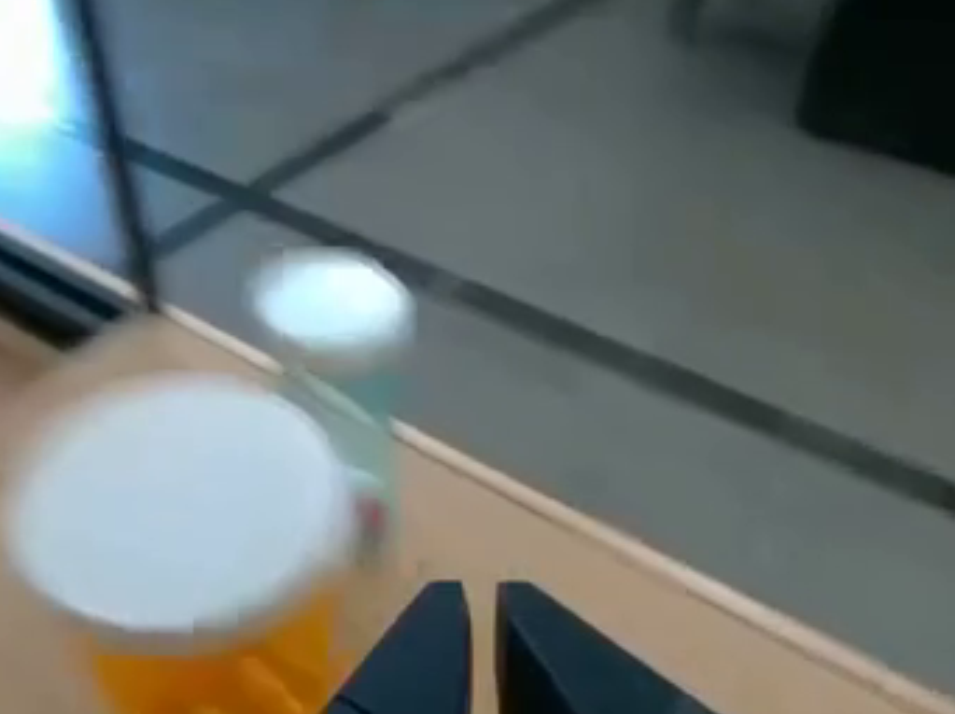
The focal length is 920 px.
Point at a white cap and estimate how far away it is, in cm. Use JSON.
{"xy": [177, 508], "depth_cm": 12.3}
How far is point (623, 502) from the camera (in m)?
1.403
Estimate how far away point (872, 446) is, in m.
1.510
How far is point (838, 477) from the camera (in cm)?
146.1
